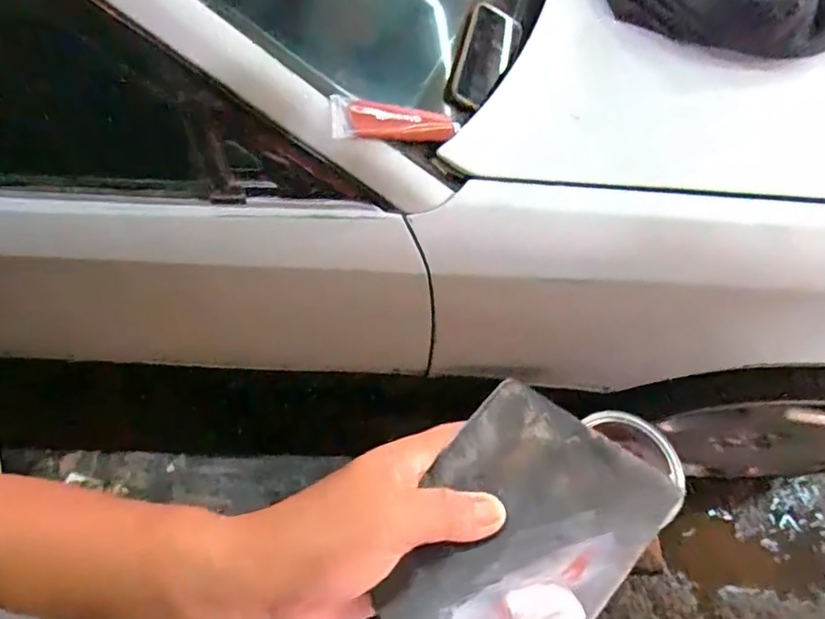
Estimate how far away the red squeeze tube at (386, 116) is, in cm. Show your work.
Edge pixels: (331, 114), (455, 134)
Actual size ≈ 15.9 cm
Apparent size = √((455 − 331)² + (134 − 114)²) = 126 px
Focal length ≈ 580 px
Distance = focal length × actual size / apparent size = 580 × 15.9 / 126 = 73.2 cm
